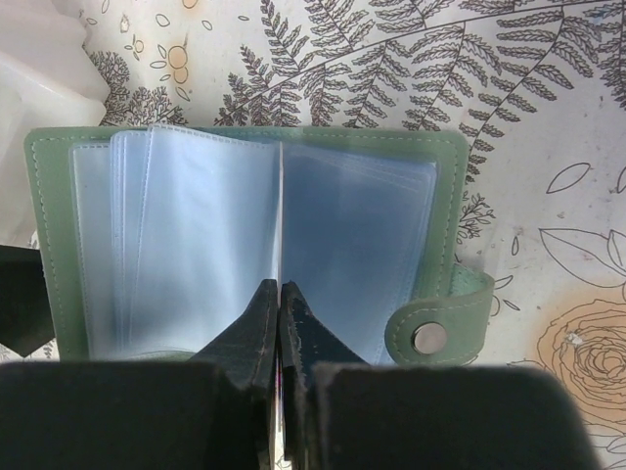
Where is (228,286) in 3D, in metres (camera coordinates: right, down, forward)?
(-0.032, 0.019, 0.156)

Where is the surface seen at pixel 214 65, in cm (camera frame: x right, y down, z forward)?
(-4.1, -7.1, 17.4)

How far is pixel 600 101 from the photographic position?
0.398 feet

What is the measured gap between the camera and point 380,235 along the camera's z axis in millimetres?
147

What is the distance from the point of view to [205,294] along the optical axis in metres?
0.158

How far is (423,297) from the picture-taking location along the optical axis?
0.148 m

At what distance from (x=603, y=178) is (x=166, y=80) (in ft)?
0.555

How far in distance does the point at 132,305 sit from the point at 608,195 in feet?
0.529

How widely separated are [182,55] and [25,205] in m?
0.109

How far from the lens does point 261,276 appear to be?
0.154 metres

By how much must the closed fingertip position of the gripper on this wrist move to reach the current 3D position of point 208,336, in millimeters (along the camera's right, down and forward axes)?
(-30, 20, 15)

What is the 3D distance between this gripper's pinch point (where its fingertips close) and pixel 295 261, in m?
0.012

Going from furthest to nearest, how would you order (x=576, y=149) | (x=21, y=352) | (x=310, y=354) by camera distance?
(x=21, y=352)
(x=576, y=149)
(x=310, y=354)

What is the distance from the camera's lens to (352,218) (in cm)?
14.7

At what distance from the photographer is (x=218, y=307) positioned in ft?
0.523

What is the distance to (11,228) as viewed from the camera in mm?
206

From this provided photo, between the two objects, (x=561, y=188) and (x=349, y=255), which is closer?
(x=561, y=188)

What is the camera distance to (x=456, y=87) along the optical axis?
136 mm

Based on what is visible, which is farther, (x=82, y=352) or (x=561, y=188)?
(x=82, y=352)

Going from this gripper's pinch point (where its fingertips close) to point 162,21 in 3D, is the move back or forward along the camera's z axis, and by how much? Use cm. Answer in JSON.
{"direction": "forward", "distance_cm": 3.3}

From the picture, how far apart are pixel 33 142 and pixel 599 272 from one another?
178 mm

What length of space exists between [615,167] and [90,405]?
14.0 cm

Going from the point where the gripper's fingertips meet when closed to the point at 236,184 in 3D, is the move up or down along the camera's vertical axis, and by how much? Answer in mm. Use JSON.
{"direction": "up", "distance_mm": 37}

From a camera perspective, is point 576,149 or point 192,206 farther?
point 192,206

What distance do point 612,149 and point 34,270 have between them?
22.2 cm

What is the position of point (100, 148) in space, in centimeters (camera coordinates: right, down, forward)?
(-7.1, -2.9, 13.7)

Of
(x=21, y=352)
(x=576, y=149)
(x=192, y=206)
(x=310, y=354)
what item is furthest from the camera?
(x=21, y=352)
